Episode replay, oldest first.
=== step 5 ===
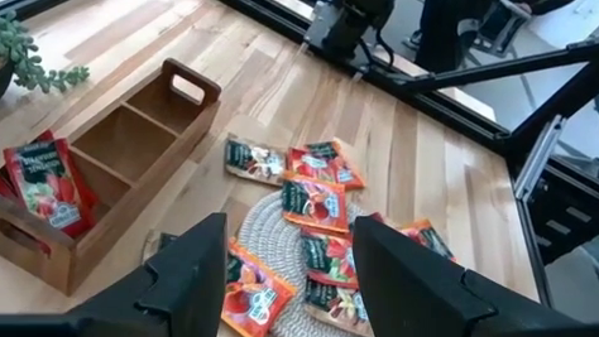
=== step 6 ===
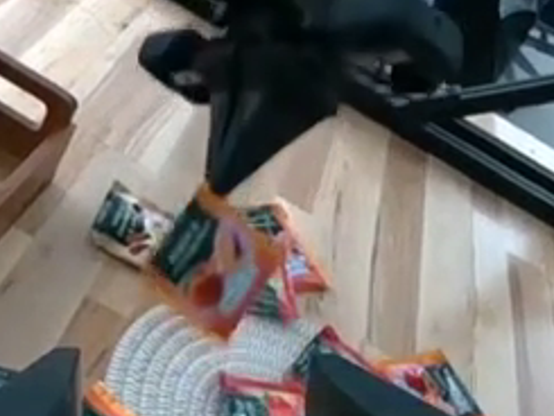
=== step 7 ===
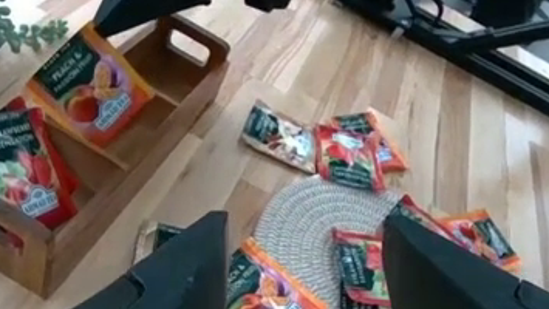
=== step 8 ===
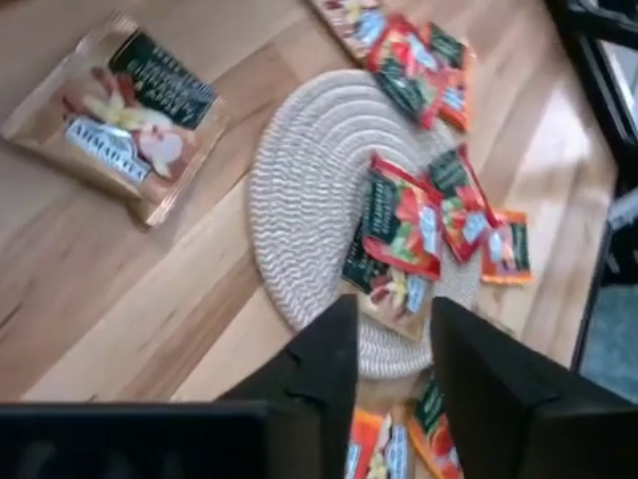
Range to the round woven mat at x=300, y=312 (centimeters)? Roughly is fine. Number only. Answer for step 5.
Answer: 36
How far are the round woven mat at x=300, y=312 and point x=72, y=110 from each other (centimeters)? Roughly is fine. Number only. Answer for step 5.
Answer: 30
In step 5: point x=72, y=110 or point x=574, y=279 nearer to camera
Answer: point x=72, y=110
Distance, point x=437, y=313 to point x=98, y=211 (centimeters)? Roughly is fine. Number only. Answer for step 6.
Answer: 28
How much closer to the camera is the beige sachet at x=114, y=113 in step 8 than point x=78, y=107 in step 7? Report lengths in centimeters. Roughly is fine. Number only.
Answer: 16
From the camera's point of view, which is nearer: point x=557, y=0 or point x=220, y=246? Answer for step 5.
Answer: point x=220, y=246
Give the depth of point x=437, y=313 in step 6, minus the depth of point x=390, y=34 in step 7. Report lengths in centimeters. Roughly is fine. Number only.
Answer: -13
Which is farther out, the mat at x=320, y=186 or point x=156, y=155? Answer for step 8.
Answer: mat at x=320, y=186
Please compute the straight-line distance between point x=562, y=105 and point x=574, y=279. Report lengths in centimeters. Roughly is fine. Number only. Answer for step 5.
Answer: 196
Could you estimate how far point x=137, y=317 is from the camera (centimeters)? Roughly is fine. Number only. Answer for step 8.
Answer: 19
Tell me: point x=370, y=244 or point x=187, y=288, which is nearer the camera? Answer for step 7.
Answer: point x=187, y=288
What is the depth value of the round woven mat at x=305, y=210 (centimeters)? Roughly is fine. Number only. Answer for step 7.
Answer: 42
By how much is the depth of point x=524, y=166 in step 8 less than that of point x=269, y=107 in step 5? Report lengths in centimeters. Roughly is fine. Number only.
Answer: 15
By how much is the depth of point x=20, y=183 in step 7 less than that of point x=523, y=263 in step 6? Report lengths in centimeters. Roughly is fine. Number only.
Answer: 42
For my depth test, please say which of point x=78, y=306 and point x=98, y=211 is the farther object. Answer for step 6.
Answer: point x=98, y=211
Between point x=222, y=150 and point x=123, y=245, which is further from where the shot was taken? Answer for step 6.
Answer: point x=123, y=245
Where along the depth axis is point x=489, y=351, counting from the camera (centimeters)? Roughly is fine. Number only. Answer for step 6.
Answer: 58
